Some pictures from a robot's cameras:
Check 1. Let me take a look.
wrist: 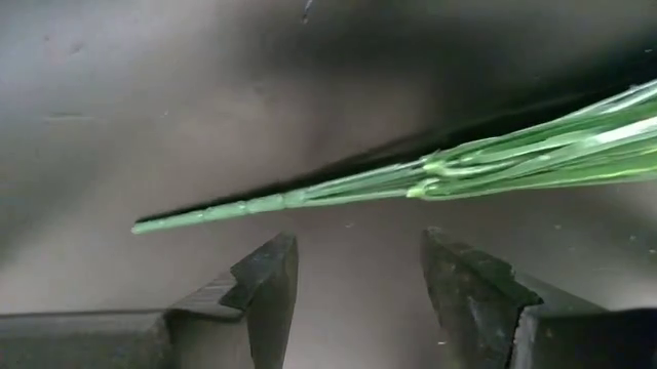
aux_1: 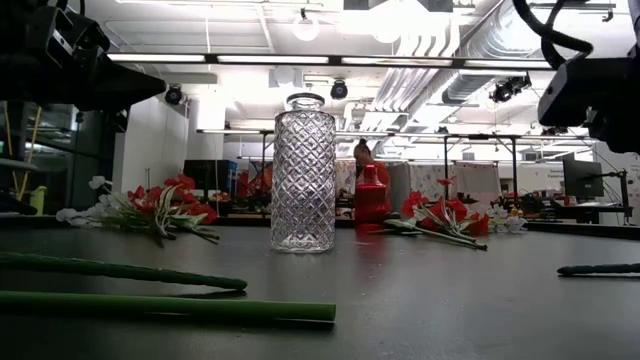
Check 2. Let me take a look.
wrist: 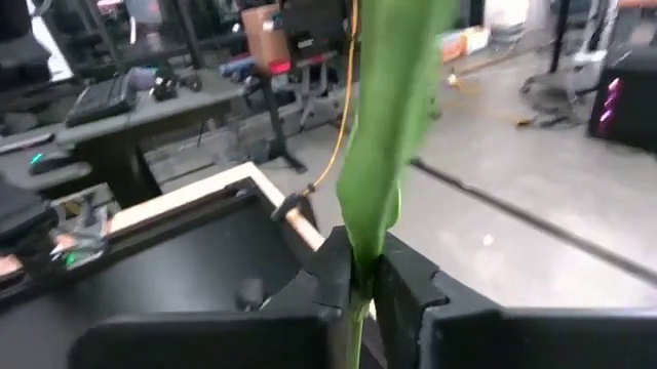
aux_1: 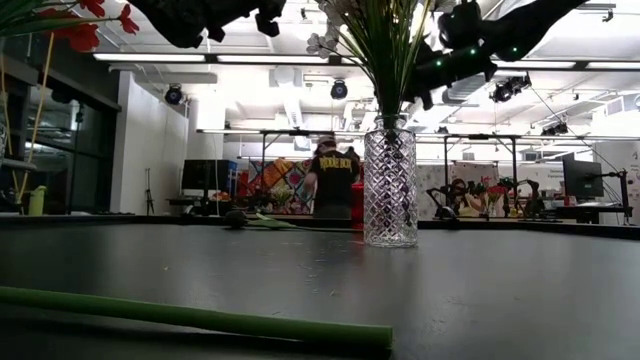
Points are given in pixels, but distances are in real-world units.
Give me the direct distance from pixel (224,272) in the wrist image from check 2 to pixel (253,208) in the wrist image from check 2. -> 6.5 inches
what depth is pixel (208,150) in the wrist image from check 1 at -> 4.9 inches
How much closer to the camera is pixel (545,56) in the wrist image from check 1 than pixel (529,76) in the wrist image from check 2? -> 132.4 inches
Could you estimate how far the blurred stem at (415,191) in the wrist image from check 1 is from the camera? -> 4.8 inches
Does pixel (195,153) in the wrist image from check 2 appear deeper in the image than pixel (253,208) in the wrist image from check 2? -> yep
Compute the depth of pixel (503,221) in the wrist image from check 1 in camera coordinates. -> 5.2 inches
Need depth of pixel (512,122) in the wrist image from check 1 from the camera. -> 4.2 inches
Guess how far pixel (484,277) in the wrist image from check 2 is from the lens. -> 57.0 inches
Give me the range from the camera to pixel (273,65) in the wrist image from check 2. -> 85.0 inches
